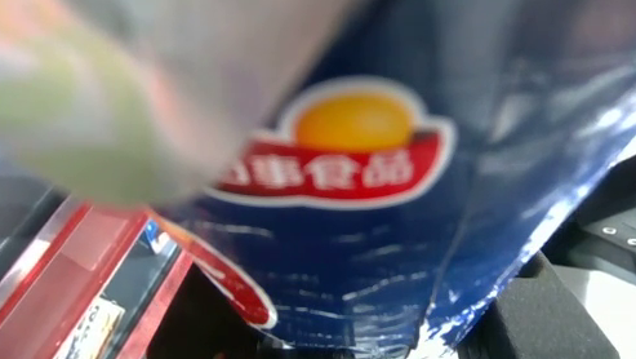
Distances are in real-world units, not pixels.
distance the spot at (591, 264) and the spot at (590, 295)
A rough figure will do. approx. 2 centimeters
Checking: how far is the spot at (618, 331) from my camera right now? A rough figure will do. approx. 26 centimeters
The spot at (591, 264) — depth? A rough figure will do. approx. 27 centimeters
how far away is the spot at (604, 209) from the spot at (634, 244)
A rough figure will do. approx. 4 centimeters
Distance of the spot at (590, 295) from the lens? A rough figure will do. approx. 27 centimeters
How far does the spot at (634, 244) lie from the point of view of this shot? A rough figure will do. approx. 26 centimeters
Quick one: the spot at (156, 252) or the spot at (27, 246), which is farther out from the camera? the spot at (156, 252)
